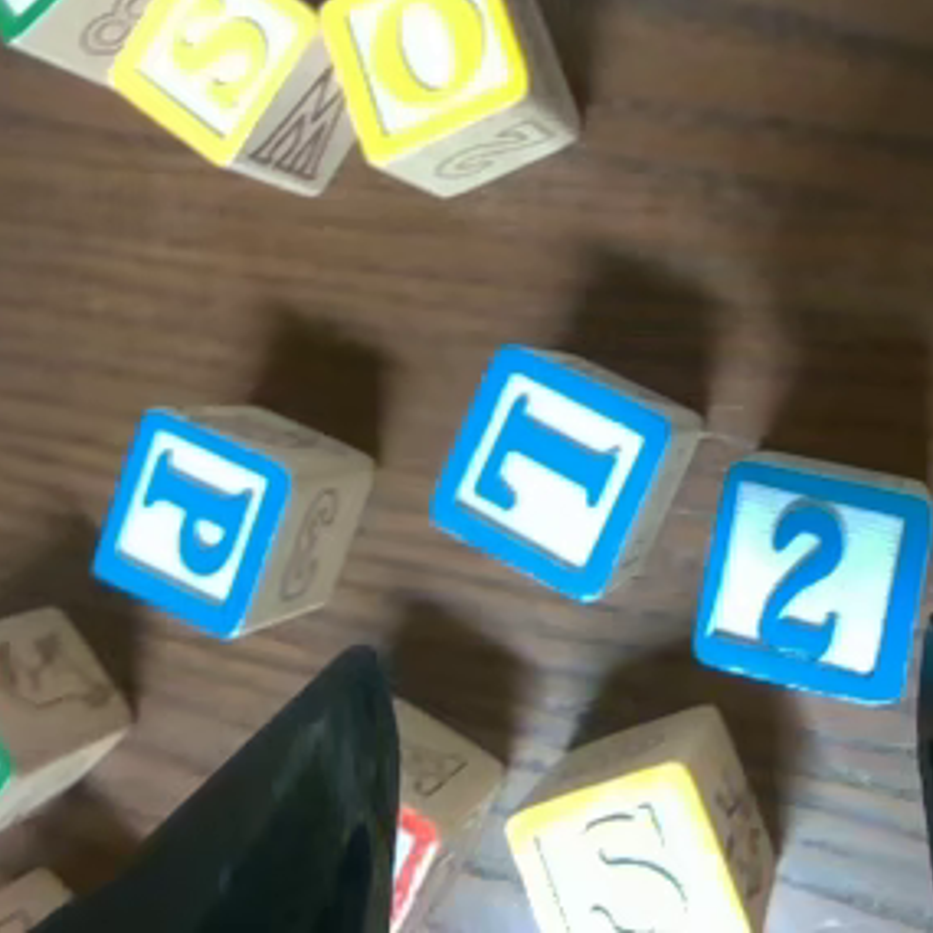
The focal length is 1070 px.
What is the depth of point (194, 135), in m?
0.178
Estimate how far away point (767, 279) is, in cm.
18.5
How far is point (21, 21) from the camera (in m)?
0.188
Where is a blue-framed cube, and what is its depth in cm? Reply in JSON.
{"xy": [577, 443], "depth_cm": 15.9}
